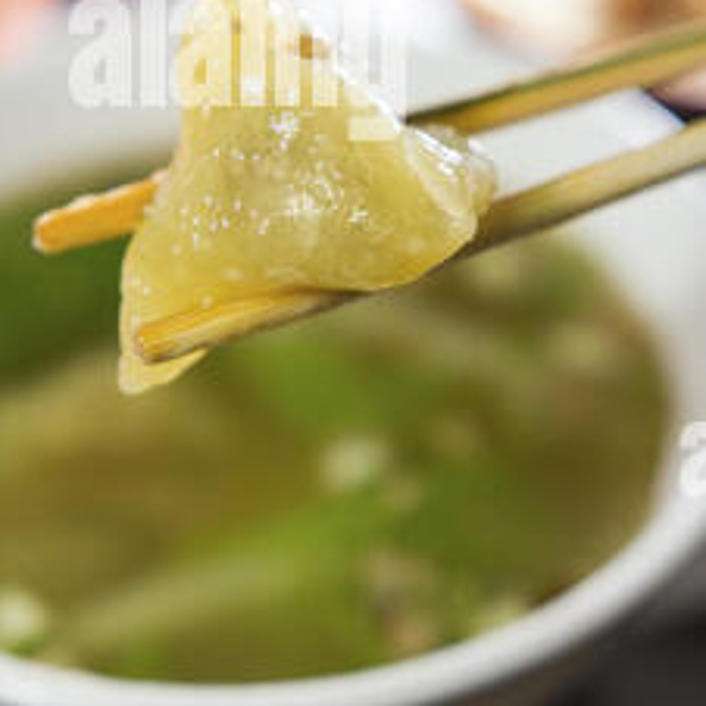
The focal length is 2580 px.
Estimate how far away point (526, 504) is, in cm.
36.4
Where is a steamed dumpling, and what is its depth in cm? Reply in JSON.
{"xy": [285, 176], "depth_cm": 28.8}
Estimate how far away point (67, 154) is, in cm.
40.3
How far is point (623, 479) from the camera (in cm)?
36.2
